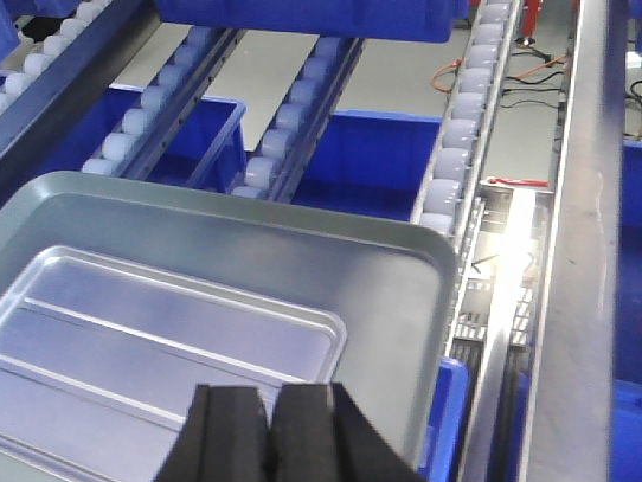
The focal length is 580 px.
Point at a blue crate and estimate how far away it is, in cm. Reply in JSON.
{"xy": [417, 20], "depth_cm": 52.5}
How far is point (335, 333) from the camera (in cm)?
34.5
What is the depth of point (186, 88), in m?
0.579
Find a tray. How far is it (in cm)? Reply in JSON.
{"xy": [34, 462], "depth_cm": 31.9}
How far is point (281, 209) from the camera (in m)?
0.407
